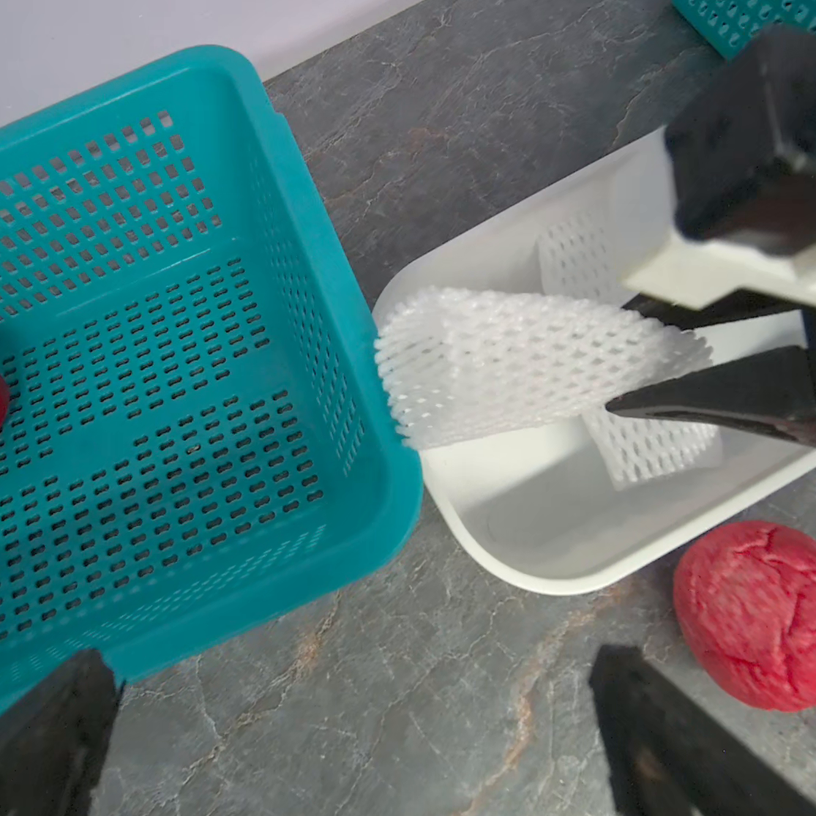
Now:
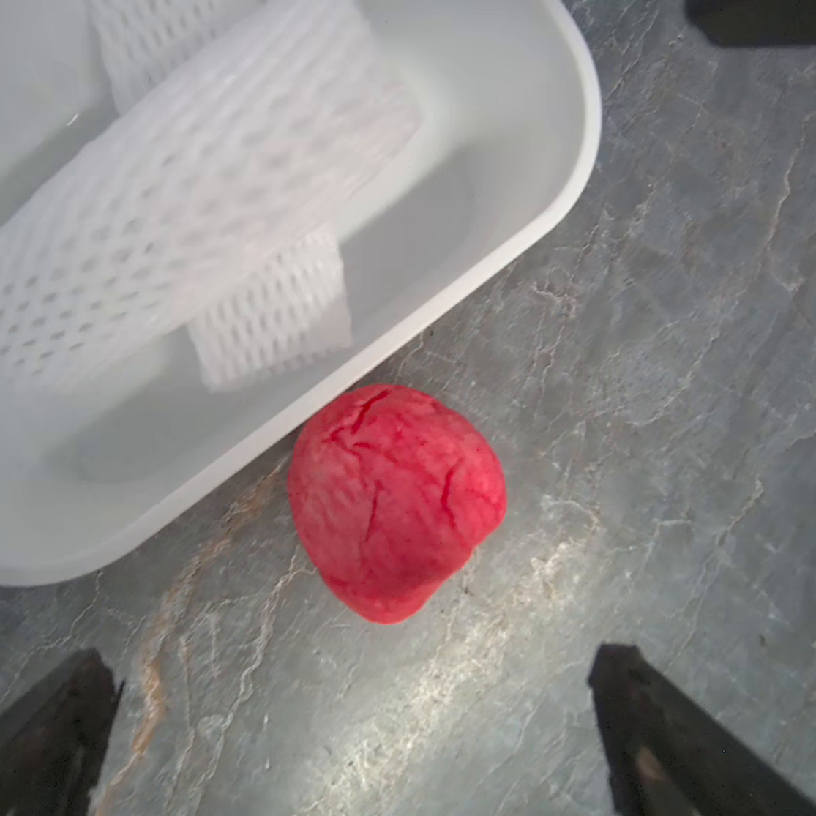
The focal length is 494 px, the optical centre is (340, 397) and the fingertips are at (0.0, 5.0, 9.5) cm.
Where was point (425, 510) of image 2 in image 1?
out of view
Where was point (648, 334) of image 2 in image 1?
out of view
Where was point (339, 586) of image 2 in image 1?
[742, 666]
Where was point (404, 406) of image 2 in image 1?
[803, 540]
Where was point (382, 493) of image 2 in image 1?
[804, 600]
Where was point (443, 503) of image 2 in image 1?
out of view
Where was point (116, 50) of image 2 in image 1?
[555, 264]
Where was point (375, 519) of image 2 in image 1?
[799, 618]
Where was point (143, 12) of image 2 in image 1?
[576, 244]
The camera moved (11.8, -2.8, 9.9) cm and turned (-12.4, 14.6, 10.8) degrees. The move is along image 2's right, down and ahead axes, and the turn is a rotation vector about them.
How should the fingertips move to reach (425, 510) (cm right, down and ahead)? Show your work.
Match in image 1: out of view, so can't triangulate
Estimated depth ≈ 13.4 cm
Right of the camera ≈ 2.3 cm
Down from the camera ≈ 2.9 cm
From the fingertips = (right, down, depth) - fingertips = (2.3, 2.9, 13.4) - (0.0, 5.0, 9.5) = (2.3, -2.1, 3.9) cm
Between the fingers? no
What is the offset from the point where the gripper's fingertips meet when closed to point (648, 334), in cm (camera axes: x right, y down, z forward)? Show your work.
Match in image 1: out of view, so can't triangulate
Estimated depth ≈ 22.5 cm
Right of the camera ≈ 14.0 cm
Down from the camera ≈ -2.7 cm
From the fingertips = (right, down, depth) - fingertips = (14.0, -2.7, 22.5) - (0.0, 5.0, 9.5) = (14.0, -7.7, 13.0) cm
Between the fingers? no
